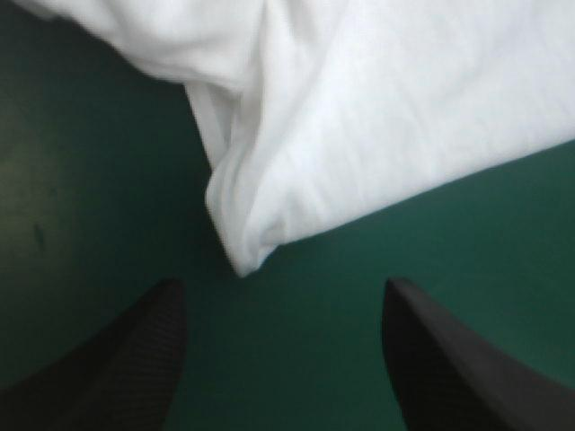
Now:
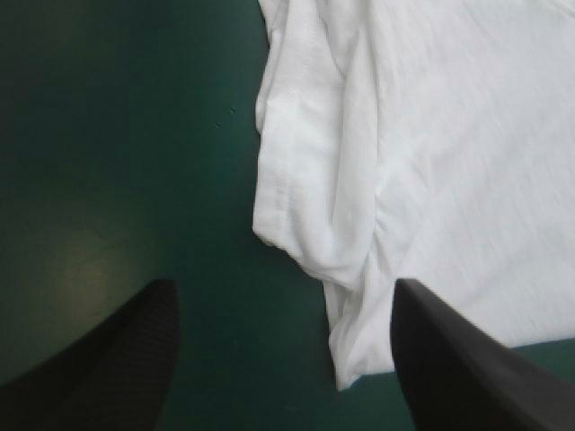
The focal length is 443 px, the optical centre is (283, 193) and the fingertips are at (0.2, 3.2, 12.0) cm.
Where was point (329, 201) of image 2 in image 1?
out of view
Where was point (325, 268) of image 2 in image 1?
[172, 48]
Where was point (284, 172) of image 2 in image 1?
out of view
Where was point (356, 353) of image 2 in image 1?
[261, 211]
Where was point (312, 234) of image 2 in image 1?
out of view
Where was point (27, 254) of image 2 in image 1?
out of view
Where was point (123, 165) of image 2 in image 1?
out of view
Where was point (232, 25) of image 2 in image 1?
out of view
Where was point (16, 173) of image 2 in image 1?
out of view
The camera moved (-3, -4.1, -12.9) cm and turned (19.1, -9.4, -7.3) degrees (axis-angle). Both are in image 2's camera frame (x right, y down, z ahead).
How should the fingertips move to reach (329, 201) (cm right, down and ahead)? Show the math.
Same point in image 1: out of view, so can't triangulate
Depth: about 26.7 cm
Right of the camera = (x - centre x) * depth / focal length = (329 - 283) * 26.7 / 443 = 2.8 cm
Down from the camera = (y - centre y) * depth / focal length = (201 - 193) * 26.7 / 443 = 0.5 cm
From the fingertips = (right, down, depth) - fingertips = (2.8, 0.5, 26.7) - (0.2, 3.2, 12.0) = (2.6, -2.7, 14.7) cm
Between the fingers? no
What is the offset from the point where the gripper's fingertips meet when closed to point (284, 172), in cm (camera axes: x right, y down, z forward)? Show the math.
Same point in image 1: out of view, so can't triangulate
Depth: about 26.6 cm
Right of the camera = (x - centre x) * depth / focal length = (284 - 283) * 26.6 / 443 = 0.1 cm
Down from the camera = (y - centre y) * depth / focal length = (172 - 193) * 26.6 / 443 = -1.3 cm
From the fingertips = (right, down, depth) - fingertips = (0.1, -1.3, 26.6) - (0.2, 3.2, 12.0) = (-0.1, -4.5, 14.6) cm
Between the fingers? no
